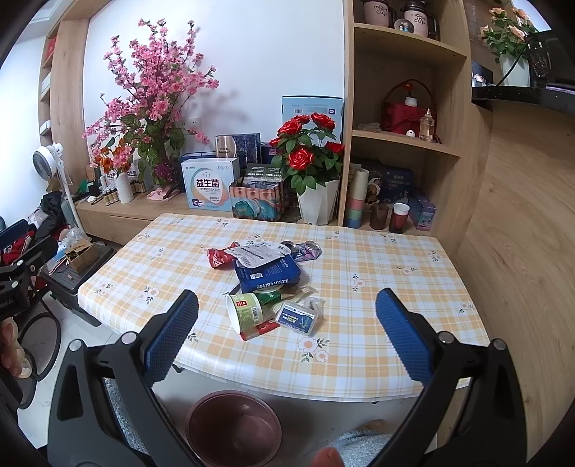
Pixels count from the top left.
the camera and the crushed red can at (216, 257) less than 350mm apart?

no

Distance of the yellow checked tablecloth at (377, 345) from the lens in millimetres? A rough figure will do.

~396mm

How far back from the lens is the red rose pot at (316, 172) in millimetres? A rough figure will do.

~750mm

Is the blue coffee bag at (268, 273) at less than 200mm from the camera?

no

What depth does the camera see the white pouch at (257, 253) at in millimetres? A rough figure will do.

~564mm

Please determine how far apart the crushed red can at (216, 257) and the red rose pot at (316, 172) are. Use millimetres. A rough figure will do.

~437mm

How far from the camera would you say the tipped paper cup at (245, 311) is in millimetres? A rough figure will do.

~401mm

